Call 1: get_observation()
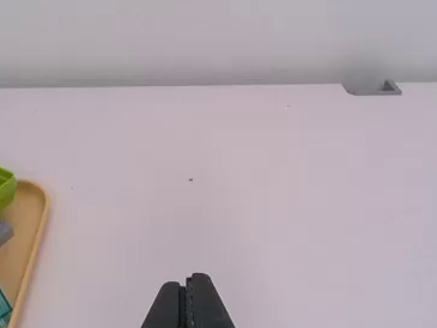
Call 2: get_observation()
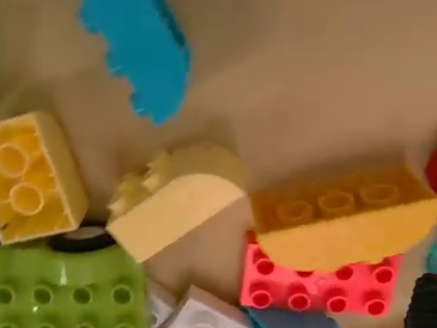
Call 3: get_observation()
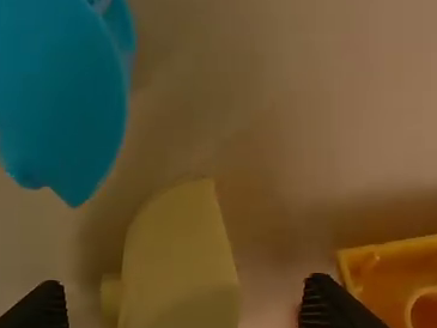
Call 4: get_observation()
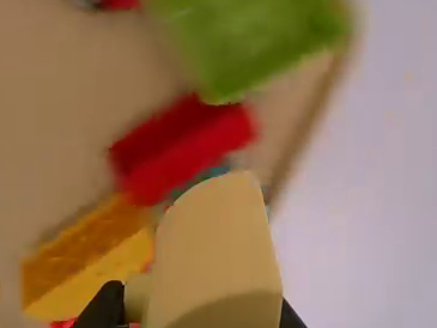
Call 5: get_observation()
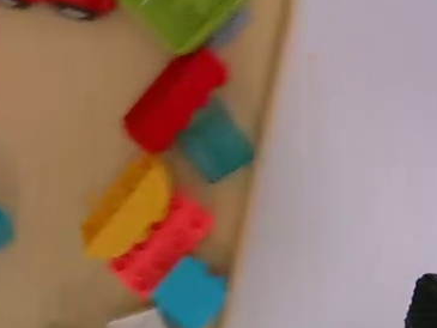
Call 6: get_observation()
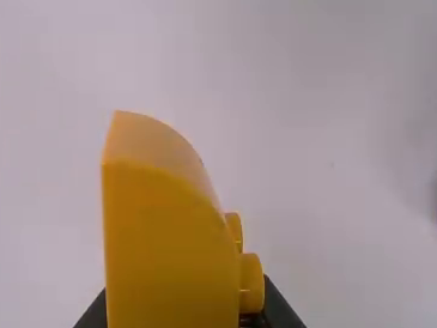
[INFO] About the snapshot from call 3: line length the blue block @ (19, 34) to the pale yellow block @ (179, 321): 1.8 in.
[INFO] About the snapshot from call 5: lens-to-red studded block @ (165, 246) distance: 10.6 in.
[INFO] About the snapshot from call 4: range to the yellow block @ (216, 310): 2.5 in.
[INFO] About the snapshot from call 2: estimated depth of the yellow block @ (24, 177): 6.8 in.
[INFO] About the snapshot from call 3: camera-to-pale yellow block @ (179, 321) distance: 2.7 in.
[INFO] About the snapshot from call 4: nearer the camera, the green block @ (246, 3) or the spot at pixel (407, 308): The green block @ (246, 3).
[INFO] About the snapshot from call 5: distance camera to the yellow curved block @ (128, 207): 9.9 in.
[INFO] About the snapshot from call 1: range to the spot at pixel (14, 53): 21.2 in.
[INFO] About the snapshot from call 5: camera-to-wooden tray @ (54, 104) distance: 11.4 in.
